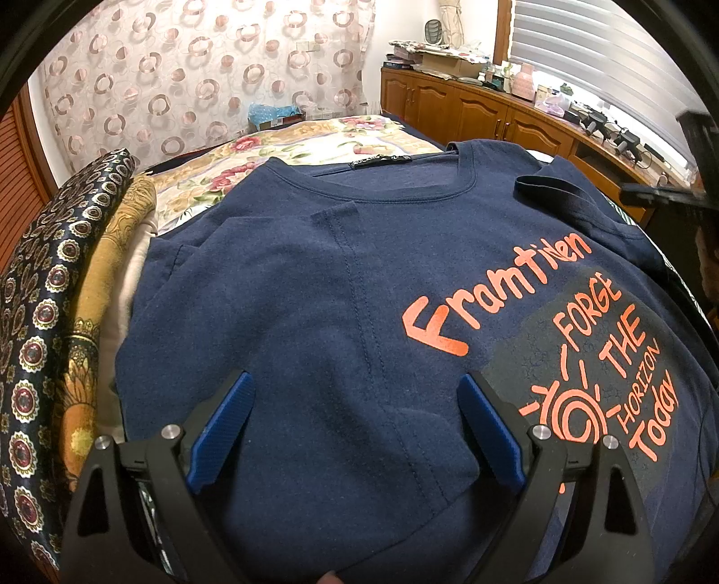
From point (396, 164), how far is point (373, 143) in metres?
0.865

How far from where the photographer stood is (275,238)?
167 millimetres

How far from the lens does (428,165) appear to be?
0.243 metres

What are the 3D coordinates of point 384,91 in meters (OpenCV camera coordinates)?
(0.209, -1.604, 1.696)

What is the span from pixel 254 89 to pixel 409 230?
1.857 meters

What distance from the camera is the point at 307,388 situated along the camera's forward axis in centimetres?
11.2

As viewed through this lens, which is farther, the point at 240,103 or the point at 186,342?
the point at 240,103

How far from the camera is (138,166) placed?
121.1 cm

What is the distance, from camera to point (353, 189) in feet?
0.684

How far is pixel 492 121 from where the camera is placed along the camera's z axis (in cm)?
111.1

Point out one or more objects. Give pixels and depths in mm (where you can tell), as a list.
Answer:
- navy T-shirt [314, 287]: 146 mm
- patterned curtain [188, 76]
- wooden cabinet [485, 112]: 1111 mm

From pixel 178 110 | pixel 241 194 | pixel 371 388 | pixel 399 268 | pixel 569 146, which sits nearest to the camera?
pixel 371 388

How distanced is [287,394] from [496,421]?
8.3 cm

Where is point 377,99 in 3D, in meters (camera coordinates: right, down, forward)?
(0.155, -1.559, 1.749)

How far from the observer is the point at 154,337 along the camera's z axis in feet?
0.368

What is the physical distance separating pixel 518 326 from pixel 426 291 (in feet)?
0.187

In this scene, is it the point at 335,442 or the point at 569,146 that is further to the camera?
the point at 569,146

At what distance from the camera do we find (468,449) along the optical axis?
0.296 ft
